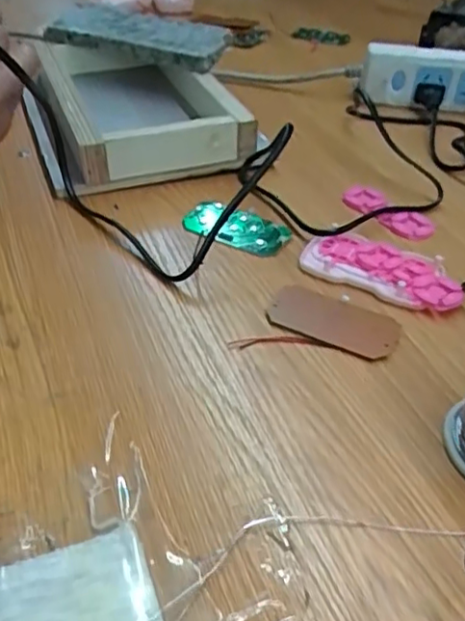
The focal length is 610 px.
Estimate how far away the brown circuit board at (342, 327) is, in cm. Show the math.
Edges: (272, 301), (396, 344)
Real span ≈ 7.7 cm
Apparent span = √((396 - 272)² + (344 - 301)²) = 131 px
Distance from the camera = focal length × real span / apparent span = 610 × 7.7 / 131 = 35.9 cm
